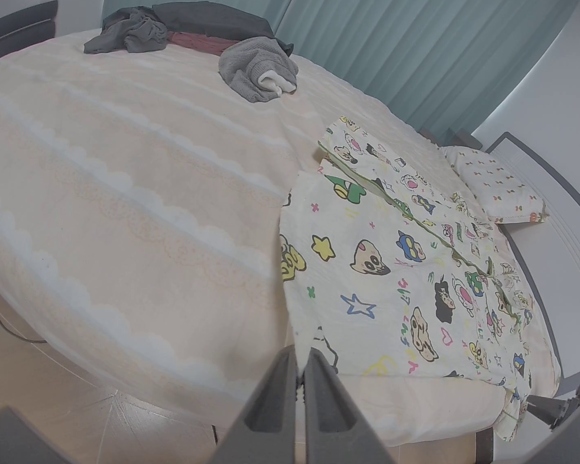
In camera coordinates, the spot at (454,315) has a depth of 20 cm.
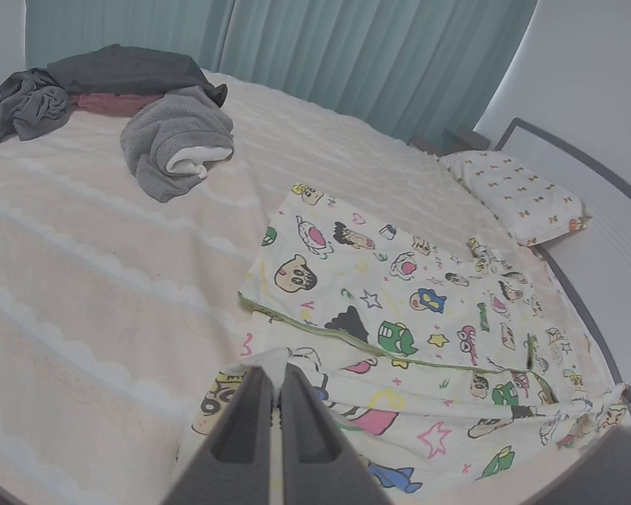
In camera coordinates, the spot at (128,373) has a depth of 12 cm.
